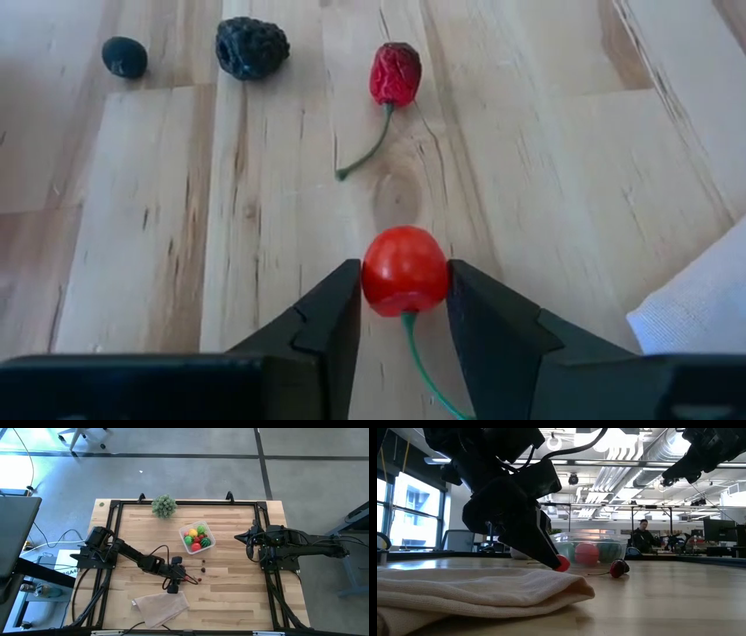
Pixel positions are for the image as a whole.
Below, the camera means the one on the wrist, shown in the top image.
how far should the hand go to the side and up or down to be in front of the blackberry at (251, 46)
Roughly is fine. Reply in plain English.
Approximately 6 cm left and 7 cm up.

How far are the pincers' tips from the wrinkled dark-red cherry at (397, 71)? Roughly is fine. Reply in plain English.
Approximately 7 cm.

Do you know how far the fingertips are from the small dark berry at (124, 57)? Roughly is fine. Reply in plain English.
Approximately 14 cm.

